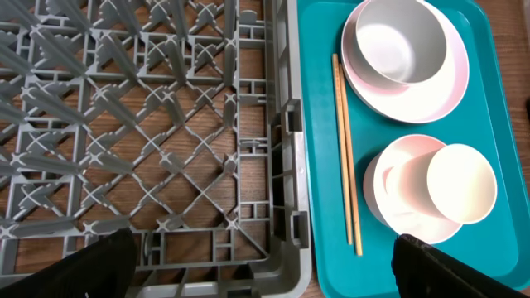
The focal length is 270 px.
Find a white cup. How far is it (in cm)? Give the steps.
Location: (442, 183)
Edge pixels: (434, 215), (453, 144)
Apparent span = sqrt((453 - 434)^2 + (215 - 144)^2) = 73 px
Physical span ≈ 7.1 cm
Distance from the camera = focal length * physical span / apparent span = 270 * 7.1 / 73 = 26.3 cm
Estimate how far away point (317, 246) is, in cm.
30.3
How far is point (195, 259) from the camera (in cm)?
28.1
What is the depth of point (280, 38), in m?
0.26
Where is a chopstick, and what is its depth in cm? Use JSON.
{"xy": [341, 70], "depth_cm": 35.2}
